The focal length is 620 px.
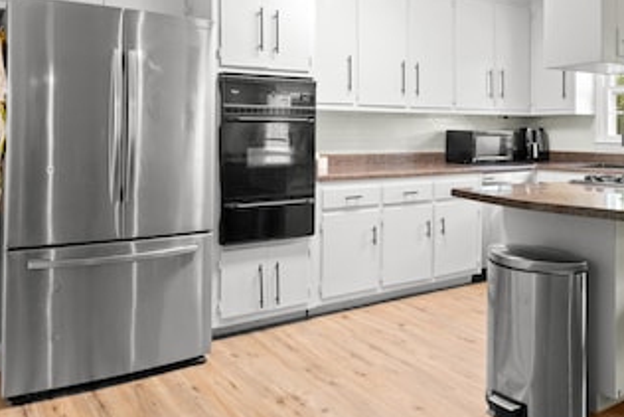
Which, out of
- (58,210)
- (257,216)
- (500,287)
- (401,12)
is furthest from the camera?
(401,12)

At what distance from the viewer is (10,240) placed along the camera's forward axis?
3.08 meters

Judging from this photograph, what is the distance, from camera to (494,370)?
8.99 ft

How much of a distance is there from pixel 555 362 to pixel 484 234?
8.47ft

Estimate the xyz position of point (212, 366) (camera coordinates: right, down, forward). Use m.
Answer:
(-0.51, 0.82, 3.51)

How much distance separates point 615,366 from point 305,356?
1637 mm

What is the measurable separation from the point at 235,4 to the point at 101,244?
159cm

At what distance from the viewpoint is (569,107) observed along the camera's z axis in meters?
5.32

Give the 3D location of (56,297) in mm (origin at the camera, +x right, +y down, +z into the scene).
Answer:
(-1201, 401, 3189)

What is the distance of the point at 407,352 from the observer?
3542mm

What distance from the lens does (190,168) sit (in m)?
3.43

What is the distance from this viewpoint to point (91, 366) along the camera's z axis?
328 centimetres

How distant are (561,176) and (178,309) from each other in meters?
3.26

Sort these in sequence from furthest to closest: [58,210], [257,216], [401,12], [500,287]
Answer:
[401,12] > [257,216] > [58,210] > [500,287]

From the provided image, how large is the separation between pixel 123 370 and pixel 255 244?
1.01 metres

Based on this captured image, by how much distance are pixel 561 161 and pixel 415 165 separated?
155cm

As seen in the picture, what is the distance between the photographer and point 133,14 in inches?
124

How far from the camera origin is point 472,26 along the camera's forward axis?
524 cm

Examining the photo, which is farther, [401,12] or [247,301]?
[401,12]

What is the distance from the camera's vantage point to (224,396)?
3113mm

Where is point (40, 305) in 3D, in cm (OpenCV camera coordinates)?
(-126, 43, 317)

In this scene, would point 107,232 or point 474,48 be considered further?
point 474,48

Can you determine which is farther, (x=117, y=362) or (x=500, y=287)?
(x=117, y=362)
